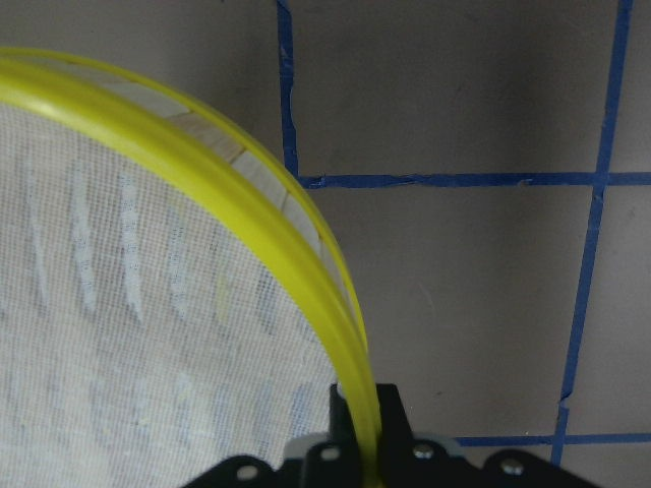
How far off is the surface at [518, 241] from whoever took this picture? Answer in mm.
373
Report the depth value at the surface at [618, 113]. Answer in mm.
346
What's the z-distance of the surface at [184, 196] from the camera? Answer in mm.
125
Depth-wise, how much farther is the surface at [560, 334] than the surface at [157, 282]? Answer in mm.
257
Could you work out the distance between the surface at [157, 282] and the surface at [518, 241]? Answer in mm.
307
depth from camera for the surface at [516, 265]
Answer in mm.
379
